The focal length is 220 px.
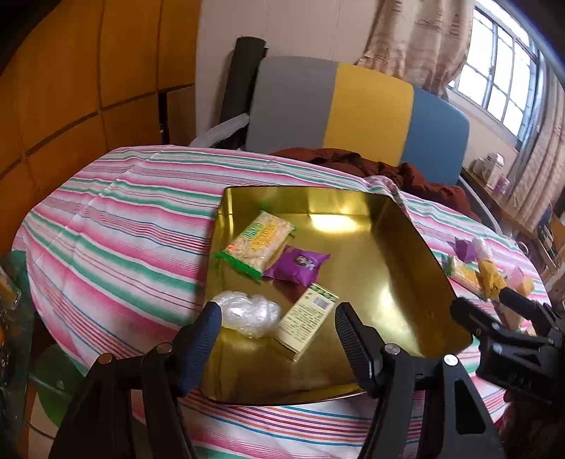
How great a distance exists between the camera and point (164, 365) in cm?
6.3

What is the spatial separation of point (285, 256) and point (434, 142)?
1.03 m

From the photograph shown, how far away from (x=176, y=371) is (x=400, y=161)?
1.09 m

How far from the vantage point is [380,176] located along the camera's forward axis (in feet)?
1.71

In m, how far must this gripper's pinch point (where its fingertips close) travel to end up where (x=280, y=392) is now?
0.10

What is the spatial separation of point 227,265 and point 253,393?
5.96 inches

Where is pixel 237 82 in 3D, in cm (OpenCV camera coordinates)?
(-21.2, -85.5, 88.4)

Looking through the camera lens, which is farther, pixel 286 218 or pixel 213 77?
pixel 213 77

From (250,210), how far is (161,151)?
41.7 centimetres

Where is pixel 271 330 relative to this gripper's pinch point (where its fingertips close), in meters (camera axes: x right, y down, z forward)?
(-0.005, 0.039, 0.052)

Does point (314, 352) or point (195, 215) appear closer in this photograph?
point (314, 352)

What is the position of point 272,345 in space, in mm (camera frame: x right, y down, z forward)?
(-5, 95, 195)

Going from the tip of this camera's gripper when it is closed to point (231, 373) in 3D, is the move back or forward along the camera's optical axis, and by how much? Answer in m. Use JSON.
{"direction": "forward", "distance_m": 0.040}

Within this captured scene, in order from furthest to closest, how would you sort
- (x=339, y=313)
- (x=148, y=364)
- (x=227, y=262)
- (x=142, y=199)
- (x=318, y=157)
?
(x=318, y=157), (x=142, y=199), (x=227, y=262), (x=339, y=313), (x=148, y=364)

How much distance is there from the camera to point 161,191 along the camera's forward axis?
0.37 meters

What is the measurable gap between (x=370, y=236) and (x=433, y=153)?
2.827ft

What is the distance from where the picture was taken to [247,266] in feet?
0.81

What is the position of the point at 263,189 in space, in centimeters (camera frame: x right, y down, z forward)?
(-2.1, -8.3, 30.9)

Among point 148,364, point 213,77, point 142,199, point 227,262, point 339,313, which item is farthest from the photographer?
point 213,77

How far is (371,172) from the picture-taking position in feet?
2.60

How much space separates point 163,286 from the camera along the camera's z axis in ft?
0.75

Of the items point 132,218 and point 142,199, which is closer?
point 132,218

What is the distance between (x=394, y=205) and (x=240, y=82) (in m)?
1.04

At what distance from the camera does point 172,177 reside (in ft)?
1.34

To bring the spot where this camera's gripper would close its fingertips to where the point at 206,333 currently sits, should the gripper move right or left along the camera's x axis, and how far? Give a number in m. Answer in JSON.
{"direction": "left", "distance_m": 0.032}

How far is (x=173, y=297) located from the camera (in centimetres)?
22.1

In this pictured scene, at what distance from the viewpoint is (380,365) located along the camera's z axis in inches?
2.62
